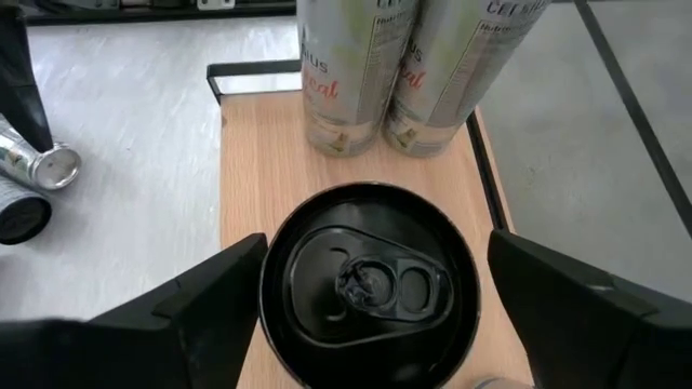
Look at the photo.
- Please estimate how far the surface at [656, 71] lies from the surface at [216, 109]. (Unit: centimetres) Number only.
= 202.2
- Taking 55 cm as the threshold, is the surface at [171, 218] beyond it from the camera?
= Nope.
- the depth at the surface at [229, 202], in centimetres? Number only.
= 25.2
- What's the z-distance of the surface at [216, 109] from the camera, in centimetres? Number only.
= 44.7
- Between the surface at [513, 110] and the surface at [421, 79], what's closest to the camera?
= surface at [421, 79]
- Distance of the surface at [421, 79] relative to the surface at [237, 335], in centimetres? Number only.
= 16.3
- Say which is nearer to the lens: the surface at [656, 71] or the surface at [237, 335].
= surface at [237, 335]
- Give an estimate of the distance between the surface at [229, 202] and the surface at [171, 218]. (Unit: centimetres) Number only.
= 18.3
